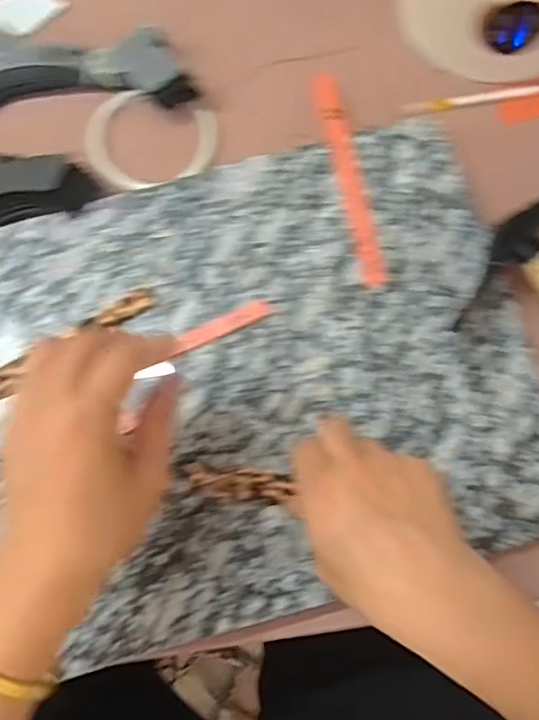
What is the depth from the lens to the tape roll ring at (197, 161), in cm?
43.7
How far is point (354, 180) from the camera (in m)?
0.419
